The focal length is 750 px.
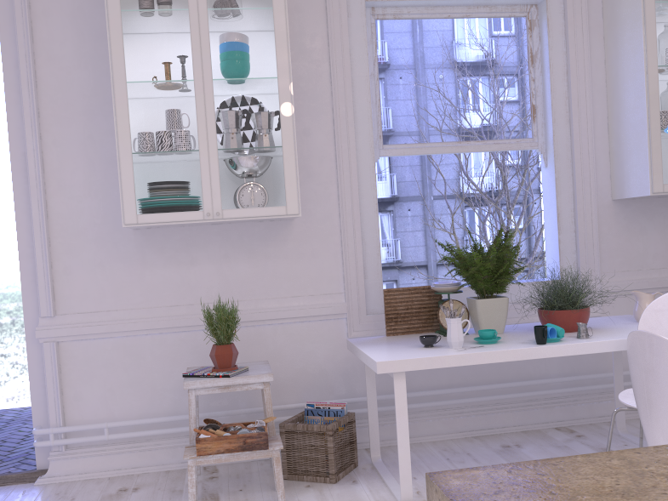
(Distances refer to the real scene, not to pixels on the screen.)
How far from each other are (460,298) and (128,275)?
5.82 feet

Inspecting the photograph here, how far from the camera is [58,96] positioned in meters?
3.79

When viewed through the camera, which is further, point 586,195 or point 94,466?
point 586,195

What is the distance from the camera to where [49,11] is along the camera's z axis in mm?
3787

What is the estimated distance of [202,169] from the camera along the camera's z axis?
11.5 ft

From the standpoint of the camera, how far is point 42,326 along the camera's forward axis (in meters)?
3.78

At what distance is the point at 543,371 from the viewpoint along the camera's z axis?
13.7 ft

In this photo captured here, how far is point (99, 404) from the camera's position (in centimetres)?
383

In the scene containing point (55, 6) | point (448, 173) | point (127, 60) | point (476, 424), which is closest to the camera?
point (127, 60)

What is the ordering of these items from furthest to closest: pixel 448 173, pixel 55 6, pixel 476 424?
1. pixel 448 173
2. pixel 476 424
3. pixel 55 6

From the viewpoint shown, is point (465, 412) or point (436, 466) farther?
point (465, 412)

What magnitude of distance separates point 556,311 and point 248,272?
156 centimetres

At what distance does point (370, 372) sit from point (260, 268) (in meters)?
0.80

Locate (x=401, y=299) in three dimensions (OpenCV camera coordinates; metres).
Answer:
(0.33, 0.25, 3.73)

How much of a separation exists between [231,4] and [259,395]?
6.37ft

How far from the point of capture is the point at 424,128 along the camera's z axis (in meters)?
4.22

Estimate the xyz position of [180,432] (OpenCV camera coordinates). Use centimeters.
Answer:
(-78, 93, 383)

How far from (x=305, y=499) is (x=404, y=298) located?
109cm

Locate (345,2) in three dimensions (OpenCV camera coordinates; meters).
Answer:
(0.06, -1.30, 4.00)

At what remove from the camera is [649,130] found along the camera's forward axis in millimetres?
3839

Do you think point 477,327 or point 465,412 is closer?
point 477,327

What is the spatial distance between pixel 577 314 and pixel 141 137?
7.03ft

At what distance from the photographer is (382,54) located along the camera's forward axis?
4.18 meters
